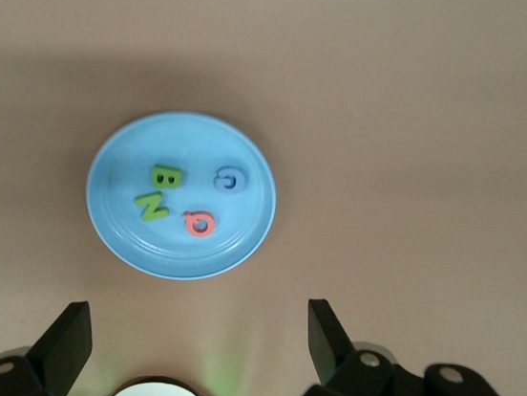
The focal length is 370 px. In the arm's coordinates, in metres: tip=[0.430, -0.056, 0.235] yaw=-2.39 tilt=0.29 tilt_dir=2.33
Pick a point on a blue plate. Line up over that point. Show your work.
Blue plate: pixel (121, 228)
Where the gripper would land: (209, 140)
Error right in the image: about -0.102 m
Error up in the image: about -0.100 m
Image right, in the arm's axes = (cos(yaw), sin(yaw)) = (cos(-2.39), sin(-2.39)) = (-0.731, -0.683)
Image up, in the arm's axes = (-sin(yaw), cos(yaw)) = (0.683, -0.731)
Move = error right * image right + error up * image up = -0.102 * (-0.731, -0.683) + (-0.100) * (0.683, -0.731) = (0.006, 0.143) m
Target = tip + move = (0.430, -0.056) + (0.006, 0.143) = (0.436, 0.087) m
Distance to move = sqrt(0.006^2 + 0.143^2) = 0.143 m
Already lined up (within 0.02 m)? 0.143 >= 0.02, so no
